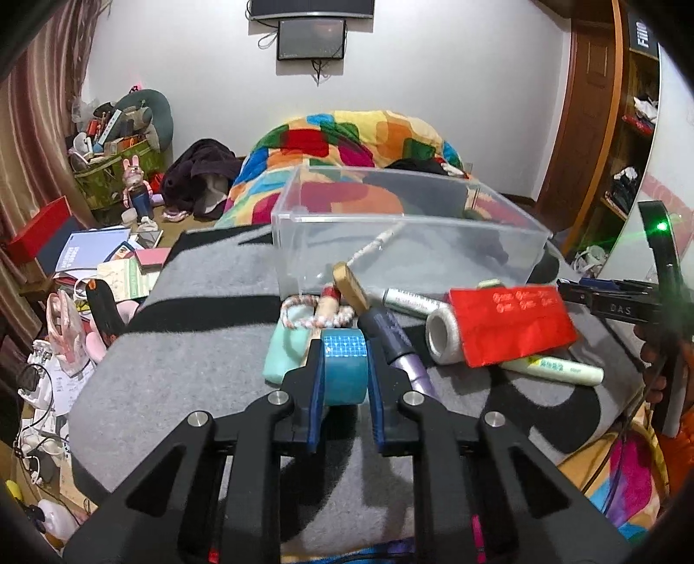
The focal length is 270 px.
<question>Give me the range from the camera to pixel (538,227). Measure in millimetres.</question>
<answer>219 mm</answer>
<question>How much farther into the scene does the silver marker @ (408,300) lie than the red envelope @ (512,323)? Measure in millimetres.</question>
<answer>52 mm</answer>
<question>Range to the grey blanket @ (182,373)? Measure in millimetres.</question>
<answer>147 mm</answer>
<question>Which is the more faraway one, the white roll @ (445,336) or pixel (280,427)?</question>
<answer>the white roll @ (445,336)</answer>
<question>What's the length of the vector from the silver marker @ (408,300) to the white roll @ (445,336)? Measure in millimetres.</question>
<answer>51 mm</answer>
